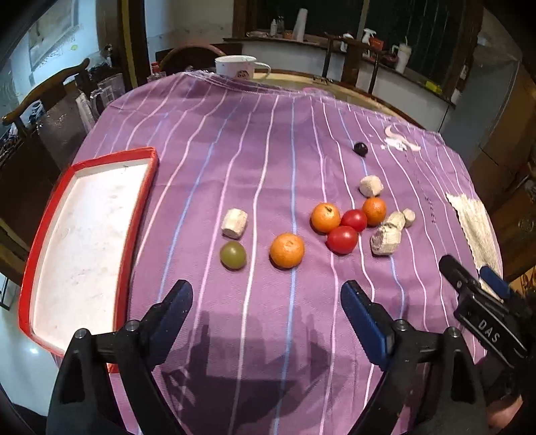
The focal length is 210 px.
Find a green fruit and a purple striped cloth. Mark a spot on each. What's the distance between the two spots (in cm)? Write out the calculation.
Green fruit: pixel (233, 257), depth ≈ 19.1 cm
Purple striped cloth: pixel (267, 354), depth ≈ 15.7 cm
Gap across the image ≈ 9.0 cm
Depth gap = 19.1 − 15.7 = 3.4 cm
Distance = √(gap across the image² + depth gap²) = √(9.0² + 3.4²) = 9.6 cm
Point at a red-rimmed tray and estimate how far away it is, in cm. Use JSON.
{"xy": [116, 186], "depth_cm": 25.1}
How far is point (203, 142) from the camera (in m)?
0.309
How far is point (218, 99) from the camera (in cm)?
41.7
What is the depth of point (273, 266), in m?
0.206
